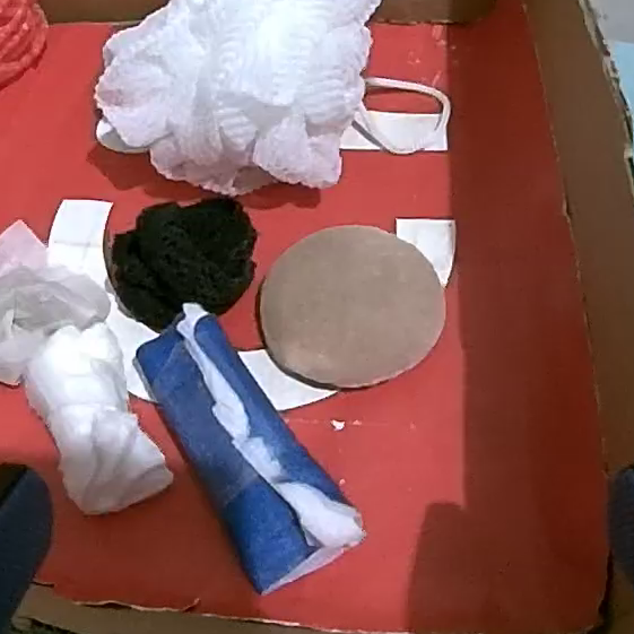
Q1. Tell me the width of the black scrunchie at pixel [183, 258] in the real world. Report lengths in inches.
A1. 1.2 in.

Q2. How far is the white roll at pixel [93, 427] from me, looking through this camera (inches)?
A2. 6.4 in.

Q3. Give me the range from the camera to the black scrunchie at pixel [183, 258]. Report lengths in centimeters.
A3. 18.5 cm.

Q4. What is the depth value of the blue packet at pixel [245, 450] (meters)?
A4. 0.163 m.

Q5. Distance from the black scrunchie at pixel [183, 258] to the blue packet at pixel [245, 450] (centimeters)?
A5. 5.5 cm.

